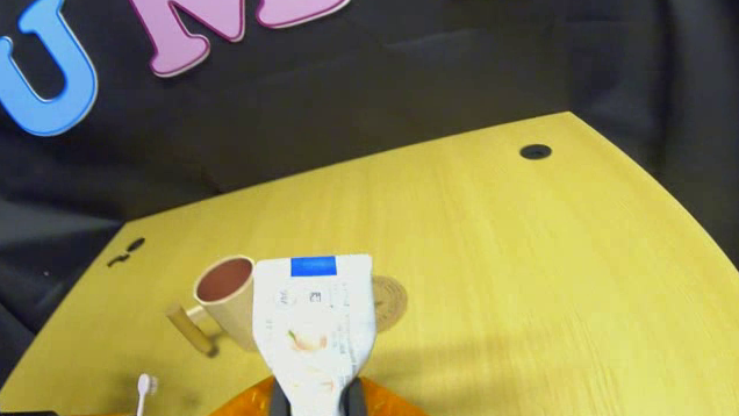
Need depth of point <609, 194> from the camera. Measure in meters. Roughly 0.430 m.
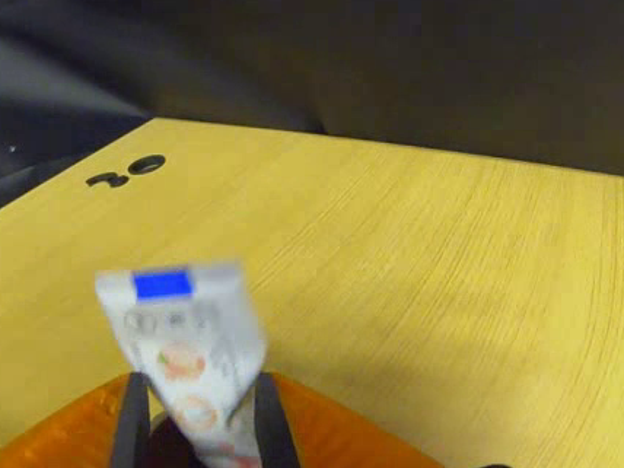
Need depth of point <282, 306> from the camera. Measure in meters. Roughly 0.342 m.
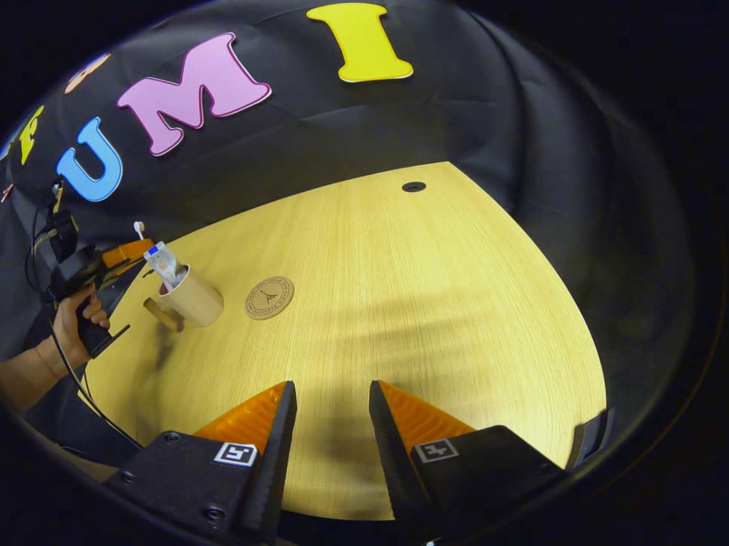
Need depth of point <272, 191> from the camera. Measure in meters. Roughly 0.617 m.
